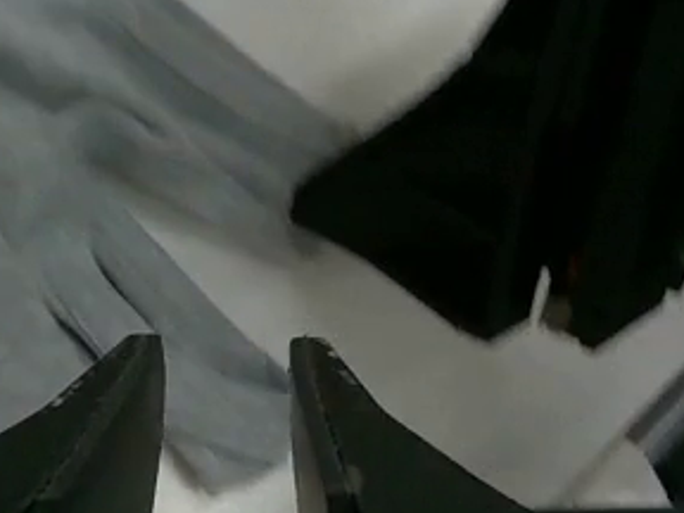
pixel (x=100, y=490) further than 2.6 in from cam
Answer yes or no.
Yes.
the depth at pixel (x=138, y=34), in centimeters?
27 cm.
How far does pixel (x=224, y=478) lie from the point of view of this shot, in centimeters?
26 cm.
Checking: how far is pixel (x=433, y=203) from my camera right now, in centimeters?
23 cm.
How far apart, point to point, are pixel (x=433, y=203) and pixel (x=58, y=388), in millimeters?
107 mm.
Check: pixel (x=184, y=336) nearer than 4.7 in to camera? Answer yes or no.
No.
